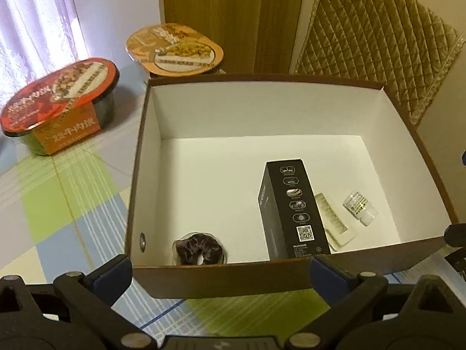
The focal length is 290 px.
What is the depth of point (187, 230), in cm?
35.8
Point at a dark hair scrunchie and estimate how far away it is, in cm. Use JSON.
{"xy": [198, 248], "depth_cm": 31.1}
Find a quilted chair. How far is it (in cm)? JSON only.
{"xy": [377, 42], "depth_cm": 60.9}
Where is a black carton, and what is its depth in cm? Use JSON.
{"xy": [291, 209], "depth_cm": 28.6}
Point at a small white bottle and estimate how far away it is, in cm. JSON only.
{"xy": [360, 207], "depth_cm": 35.2}
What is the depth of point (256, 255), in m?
0.34
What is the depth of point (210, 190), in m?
0.39
